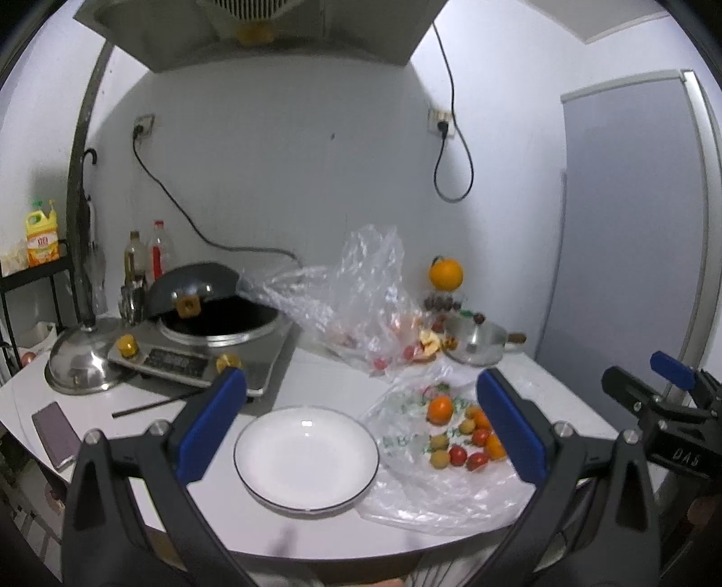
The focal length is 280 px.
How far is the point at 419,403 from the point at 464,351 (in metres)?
0.202

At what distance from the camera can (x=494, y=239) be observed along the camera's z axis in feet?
2.776

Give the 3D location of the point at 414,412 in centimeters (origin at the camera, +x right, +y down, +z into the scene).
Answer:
(9.0, 19.8, 41.7)

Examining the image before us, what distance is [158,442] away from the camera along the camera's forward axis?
0.055m

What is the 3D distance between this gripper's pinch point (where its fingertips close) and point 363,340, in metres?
0.418

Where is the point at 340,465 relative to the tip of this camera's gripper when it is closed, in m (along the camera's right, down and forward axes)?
(-0.024, 0.184, 0.169)

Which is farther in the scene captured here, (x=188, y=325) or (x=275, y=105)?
(x=275, y=105)

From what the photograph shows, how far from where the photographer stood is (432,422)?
39.5 cm

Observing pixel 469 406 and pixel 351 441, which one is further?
pixel 469 406

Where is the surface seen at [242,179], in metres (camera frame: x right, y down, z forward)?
(-0.342, -0.327, 0.710)

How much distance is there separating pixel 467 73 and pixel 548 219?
2.023 feet

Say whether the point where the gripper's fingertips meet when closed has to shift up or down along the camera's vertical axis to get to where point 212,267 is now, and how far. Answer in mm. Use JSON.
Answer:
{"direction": "up", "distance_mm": 90}

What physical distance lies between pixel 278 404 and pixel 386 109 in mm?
822

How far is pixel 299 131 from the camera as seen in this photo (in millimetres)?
695

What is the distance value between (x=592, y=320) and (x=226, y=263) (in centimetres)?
105.9

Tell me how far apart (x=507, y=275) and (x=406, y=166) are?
1.698ft

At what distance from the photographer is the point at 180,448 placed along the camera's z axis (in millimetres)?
57

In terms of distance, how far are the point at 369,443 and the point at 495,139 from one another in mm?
953

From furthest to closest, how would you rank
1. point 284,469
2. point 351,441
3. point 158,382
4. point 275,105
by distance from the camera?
point 275,105, point 158,382, point 351,441, point 284,469

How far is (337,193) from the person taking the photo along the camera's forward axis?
2.486 feet

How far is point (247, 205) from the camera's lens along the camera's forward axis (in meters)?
0.733

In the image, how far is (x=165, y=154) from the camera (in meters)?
0.644

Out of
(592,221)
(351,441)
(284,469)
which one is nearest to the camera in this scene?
(284,469)

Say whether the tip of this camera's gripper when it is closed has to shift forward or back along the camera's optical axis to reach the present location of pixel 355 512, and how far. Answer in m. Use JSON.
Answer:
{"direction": "forward", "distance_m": 0.104}

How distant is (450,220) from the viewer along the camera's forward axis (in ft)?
2.671

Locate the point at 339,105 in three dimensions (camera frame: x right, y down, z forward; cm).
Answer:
(-5.9, -55.2, 68.7)
